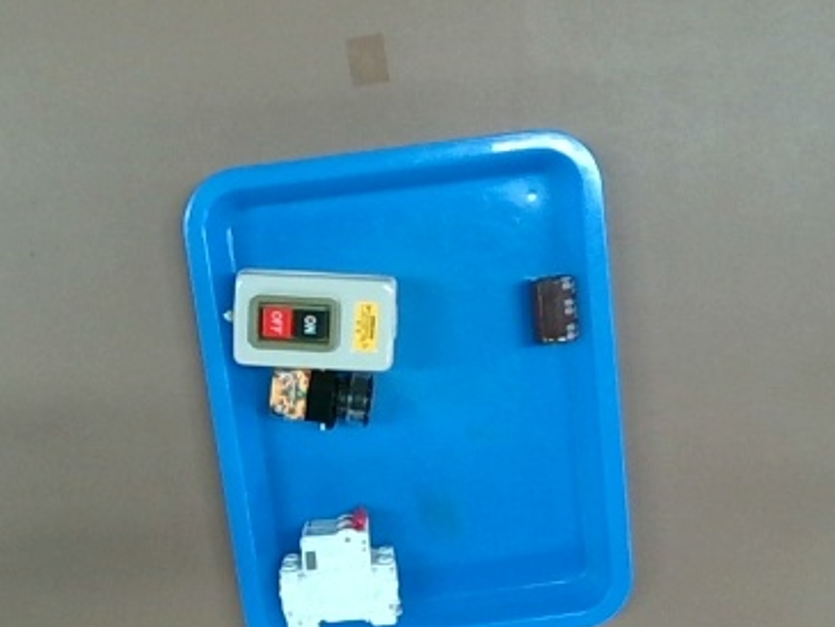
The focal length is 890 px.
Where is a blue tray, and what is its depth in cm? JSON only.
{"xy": [486, 470], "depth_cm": 61.4}
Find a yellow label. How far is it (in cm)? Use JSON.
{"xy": [369, 314], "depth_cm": 54.2}
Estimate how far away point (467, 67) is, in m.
0.567
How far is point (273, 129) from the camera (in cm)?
57.2
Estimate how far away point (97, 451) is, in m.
0.610
